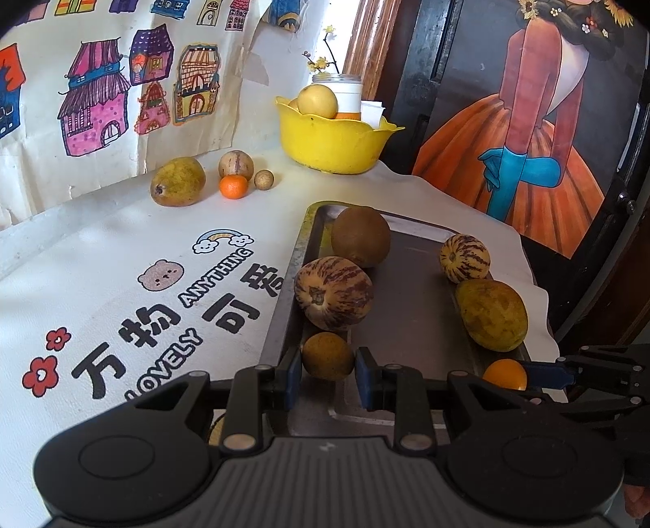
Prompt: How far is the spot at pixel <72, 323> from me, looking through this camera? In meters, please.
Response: 0.155 m

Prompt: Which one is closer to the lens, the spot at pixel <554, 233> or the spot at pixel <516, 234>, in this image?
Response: The spot at pixel <516, 234>

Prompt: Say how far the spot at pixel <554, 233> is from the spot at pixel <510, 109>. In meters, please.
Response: 0.401 m

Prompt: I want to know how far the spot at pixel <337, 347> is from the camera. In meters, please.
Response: 0.153 m

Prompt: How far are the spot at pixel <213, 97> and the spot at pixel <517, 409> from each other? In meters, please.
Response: 0.431 m

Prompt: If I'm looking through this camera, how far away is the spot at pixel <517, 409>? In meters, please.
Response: 0.064 m

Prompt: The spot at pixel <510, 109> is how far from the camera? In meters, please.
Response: 0.587 m

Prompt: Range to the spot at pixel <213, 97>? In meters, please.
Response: 0.324 m

